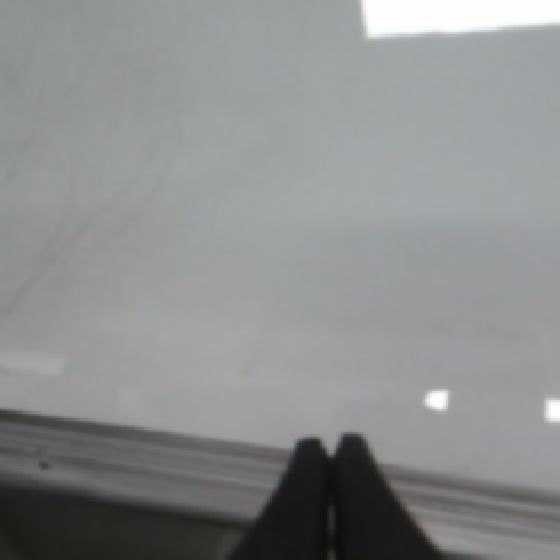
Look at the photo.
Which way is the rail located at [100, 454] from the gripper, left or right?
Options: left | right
left
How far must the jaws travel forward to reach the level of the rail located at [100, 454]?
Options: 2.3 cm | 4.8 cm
4.8 cm
